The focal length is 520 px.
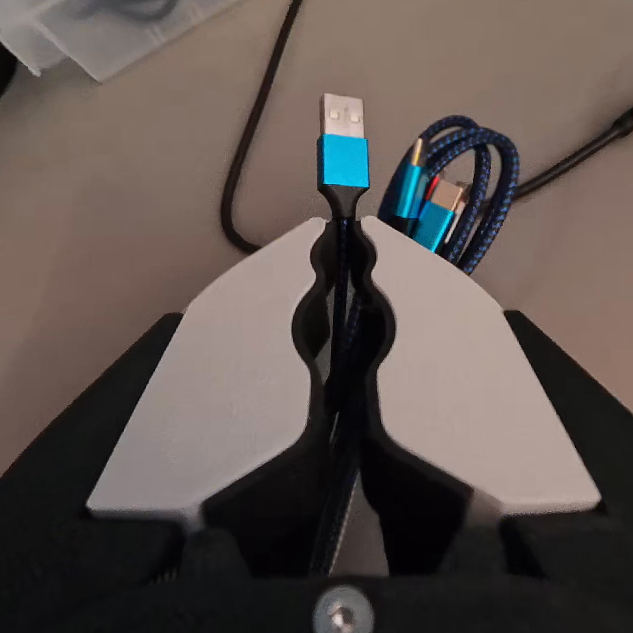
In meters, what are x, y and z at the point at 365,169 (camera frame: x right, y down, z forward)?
(0.014, -0.040, 0.134)

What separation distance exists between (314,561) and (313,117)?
0.597ft

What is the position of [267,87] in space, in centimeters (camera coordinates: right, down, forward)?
(-2.1, -10.7, 23.0)

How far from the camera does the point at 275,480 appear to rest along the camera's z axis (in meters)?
0.07

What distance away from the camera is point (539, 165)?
0.20 metres

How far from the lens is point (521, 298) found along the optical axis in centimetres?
19.1

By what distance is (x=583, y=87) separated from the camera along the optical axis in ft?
0.67

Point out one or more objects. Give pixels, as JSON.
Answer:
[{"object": "thin black cable", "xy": [267, 71]}, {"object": "dark blue braided cable", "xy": [338, 313]}]

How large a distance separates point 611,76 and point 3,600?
25.1 cm

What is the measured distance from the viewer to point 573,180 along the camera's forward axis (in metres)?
0.20

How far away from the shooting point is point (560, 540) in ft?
0.20

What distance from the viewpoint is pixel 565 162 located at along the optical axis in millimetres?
193

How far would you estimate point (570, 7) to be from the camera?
0.22m
